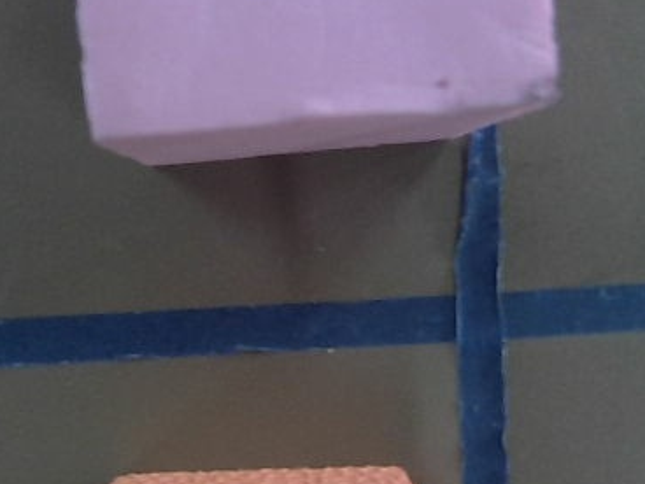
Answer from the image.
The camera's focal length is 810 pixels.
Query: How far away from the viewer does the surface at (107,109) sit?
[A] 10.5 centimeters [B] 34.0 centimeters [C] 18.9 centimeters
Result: A
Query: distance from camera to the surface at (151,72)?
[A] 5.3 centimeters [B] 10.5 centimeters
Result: B
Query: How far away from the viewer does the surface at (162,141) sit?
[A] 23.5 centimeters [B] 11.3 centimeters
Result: B
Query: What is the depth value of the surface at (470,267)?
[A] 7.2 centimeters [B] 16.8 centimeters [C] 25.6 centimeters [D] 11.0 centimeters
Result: B
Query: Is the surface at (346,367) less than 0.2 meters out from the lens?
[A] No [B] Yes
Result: B
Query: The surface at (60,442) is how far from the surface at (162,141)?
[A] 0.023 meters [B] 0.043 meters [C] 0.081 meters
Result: C
